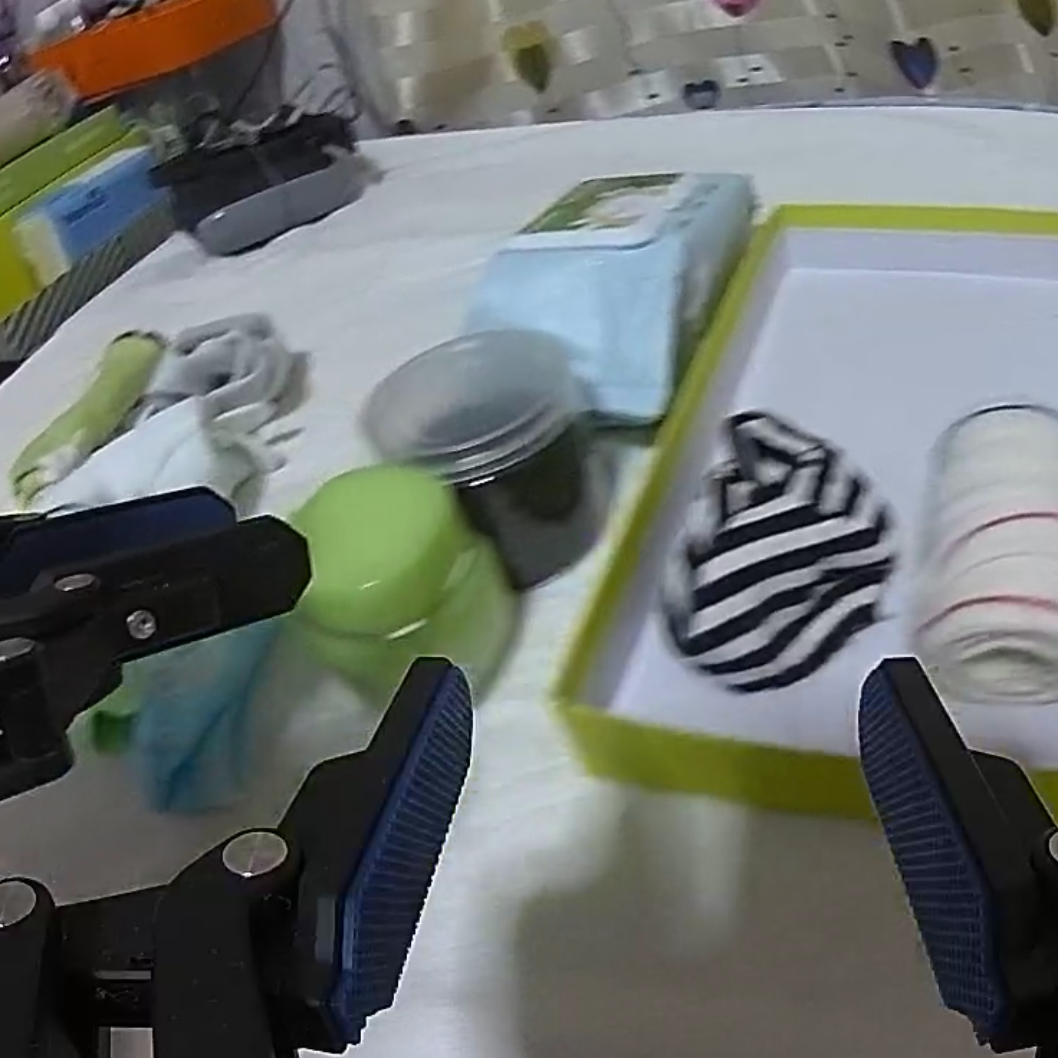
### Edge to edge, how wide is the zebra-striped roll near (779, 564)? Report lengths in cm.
6.0 cm

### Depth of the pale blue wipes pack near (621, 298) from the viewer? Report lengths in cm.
30.8 cm

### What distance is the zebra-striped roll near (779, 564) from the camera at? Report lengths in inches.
8.8 in

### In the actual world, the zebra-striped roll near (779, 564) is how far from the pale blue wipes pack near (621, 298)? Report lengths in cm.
12.6 cm

